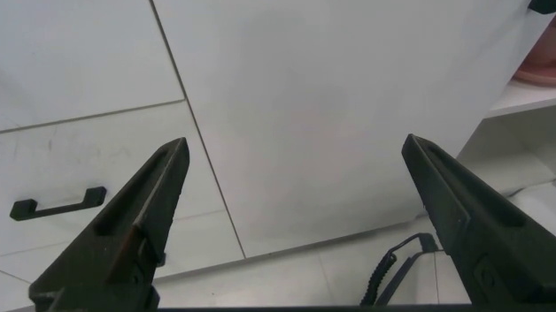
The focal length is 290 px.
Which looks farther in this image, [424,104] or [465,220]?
[424,104]

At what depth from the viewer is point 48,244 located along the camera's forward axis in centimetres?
41.3

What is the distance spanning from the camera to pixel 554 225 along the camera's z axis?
759 millimetres

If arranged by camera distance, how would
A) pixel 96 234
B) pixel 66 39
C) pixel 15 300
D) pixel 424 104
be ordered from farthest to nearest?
pixel 15 300
pixel 424 104
pixel 66 39
pixel 96 234

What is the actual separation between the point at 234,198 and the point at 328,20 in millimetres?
271

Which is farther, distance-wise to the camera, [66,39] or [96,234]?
[66,39]

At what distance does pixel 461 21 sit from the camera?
0.282 meters

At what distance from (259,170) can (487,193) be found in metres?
0.309

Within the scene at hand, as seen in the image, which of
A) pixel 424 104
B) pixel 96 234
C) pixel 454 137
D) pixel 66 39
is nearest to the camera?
pixel 96 234

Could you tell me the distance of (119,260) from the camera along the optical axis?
71 mm

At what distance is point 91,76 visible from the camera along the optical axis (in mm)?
238

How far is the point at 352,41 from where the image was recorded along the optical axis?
27.0 cm

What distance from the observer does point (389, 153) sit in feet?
1.413

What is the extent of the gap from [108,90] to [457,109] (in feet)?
1.350

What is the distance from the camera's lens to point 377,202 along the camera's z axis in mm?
553

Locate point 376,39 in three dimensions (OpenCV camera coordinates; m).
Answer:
(0.093, -0.110, 0.274)

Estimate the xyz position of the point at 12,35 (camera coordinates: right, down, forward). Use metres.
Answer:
(-0.188, -0.086, 0.204)

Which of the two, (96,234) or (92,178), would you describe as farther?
(92,178)

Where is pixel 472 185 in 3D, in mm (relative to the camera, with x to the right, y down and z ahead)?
(63, 9, 93)

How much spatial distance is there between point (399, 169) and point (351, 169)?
0.097 meters

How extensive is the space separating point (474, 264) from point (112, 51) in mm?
262

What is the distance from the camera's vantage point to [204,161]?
0.348 meters

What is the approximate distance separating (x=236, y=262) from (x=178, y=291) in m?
0.148
